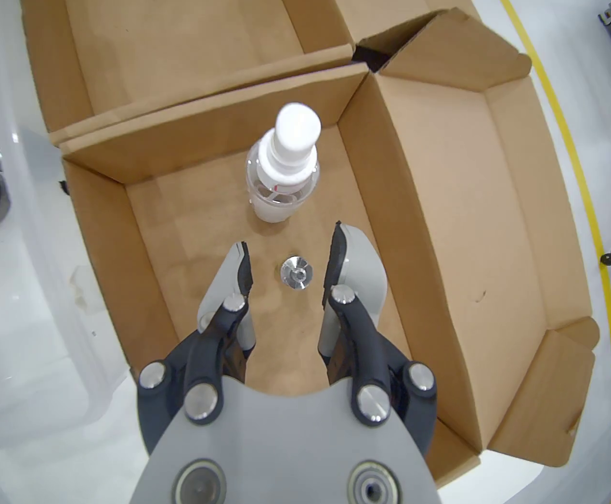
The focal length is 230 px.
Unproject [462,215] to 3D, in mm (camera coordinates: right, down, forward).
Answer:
(132, -30, 192)

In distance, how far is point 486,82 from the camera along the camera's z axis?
0.766 feet

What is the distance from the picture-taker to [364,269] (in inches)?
3.97

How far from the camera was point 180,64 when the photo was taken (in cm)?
19.3

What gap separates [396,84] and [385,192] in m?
0.08

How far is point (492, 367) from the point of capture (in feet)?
0.64

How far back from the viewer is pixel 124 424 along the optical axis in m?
0.20

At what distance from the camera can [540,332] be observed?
26.7 cm

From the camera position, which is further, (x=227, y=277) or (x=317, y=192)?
(x=317, y=192)

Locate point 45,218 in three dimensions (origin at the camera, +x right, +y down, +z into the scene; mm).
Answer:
(-230, -29, 181)

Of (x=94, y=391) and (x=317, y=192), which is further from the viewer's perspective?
(x=317, y=192)

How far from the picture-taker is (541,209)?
267 mm

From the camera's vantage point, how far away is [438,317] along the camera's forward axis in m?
0.19

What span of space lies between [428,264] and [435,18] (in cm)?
16.4

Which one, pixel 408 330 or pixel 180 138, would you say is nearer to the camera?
pixel 180 138

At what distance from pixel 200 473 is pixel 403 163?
0.613 ft

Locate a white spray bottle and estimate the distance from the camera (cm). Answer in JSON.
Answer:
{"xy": [286, 162], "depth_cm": 8.9}

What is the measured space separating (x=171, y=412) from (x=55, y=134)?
6.86 inches
